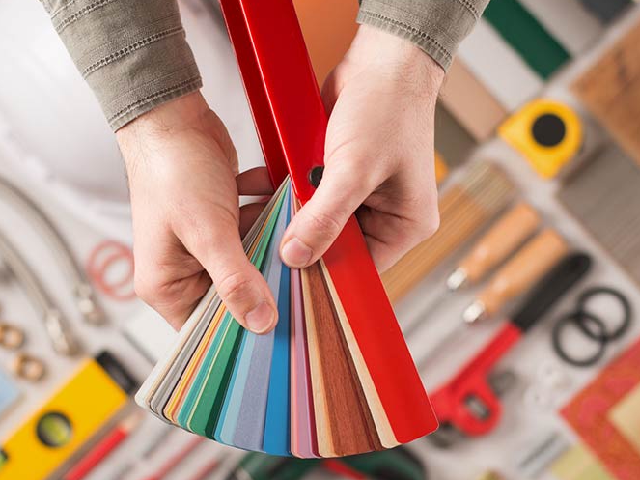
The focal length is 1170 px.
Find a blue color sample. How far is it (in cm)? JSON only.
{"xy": [280, 364], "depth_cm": 71.0}
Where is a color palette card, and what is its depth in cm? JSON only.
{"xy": [281, 365], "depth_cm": 71.0}
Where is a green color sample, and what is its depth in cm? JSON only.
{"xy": [223, 352], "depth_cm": 71.6}
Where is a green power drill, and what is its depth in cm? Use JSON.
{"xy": [291, 473], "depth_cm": 106.6}
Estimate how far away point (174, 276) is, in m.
0.74
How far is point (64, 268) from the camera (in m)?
1.09
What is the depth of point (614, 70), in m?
1.09
